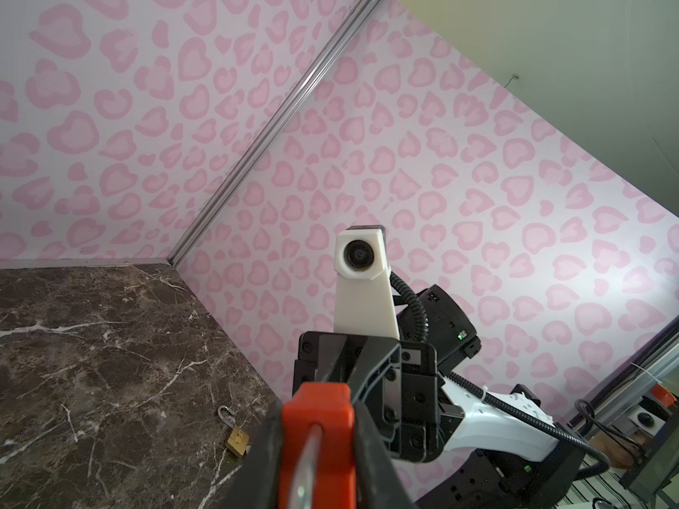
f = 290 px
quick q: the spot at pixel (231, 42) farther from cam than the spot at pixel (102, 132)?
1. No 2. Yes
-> 2. Yes
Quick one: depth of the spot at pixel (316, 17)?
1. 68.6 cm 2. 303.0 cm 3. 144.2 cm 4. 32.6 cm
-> 1. 68.6 cm
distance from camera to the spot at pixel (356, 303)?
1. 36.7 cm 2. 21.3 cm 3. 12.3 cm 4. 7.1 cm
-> 2. 21.3 cm
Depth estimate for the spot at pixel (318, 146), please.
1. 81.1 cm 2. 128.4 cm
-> 1. 81.1 cm
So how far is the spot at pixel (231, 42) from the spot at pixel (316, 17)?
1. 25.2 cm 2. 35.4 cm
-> 1. 25.2 cm
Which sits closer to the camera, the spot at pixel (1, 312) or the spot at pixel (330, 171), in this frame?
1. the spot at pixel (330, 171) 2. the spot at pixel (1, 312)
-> 2. the spot at pixel (1, 312)
